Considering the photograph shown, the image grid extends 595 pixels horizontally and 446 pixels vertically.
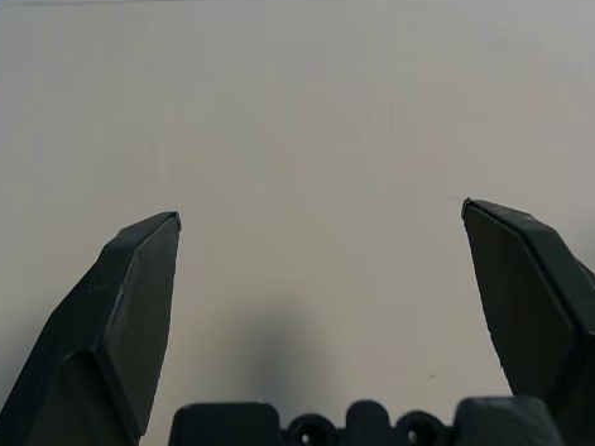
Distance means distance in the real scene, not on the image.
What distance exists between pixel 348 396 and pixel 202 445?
12.2 cm

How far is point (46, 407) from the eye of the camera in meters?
0.070

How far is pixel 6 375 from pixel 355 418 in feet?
0.548

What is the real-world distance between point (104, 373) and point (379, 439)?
4.4 cm

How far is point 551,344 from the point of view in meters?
0.084

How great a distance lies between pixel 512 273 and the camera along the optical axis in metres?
0.099

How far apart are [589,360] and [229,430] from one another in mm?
56

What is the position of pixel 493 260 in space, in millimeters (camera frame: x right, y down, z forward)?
(42, 8, 108)

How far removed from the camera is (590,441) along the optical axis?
0.257 feet

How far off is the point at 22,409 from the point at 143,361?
1.04 inches

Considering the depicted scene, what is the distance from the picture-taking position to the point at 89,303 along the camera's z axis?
84 mm

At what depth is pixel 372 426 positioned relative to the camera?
0.062 m

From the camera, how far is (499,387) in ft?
0.572

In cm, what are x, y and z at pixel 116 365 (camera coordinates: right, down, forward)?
(-2.9, 2.3, 8.1)

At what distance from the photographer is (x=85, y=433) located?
0.080m

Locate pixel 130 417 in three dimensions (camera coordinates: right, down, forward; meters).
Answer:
(-0.029, 0.034, 0.086)

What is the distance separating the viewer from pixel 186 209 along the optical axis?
24.2cm
